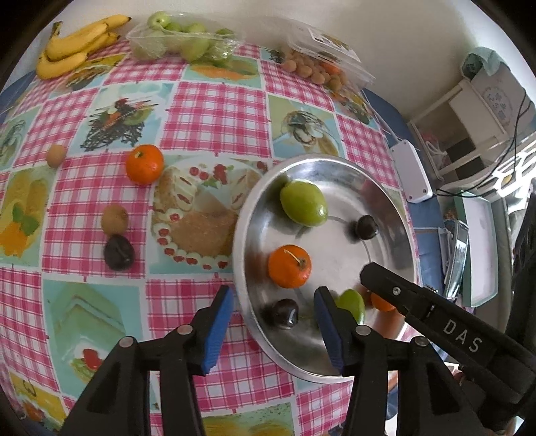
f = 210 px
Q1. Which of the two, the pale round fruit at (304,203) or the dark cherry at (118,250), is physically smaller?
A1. dark cherry

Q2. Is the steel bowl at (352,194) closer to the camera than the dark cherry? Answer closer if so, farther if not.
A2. farther

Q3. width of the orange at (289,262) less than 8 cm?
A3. Yes

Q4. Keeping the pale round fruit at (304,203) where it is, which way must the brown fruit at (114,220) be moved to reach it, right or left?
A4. right

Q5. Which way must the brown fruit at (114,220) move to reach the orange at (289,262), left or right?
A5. right

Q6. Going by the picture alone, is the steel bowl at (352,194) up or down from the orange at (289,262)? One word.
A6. up

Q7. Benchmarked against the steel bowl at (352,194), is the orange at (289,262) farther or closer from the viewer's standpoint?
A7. closer

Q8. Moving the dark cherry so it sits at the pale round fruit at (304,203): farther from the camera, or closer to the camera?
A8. farther

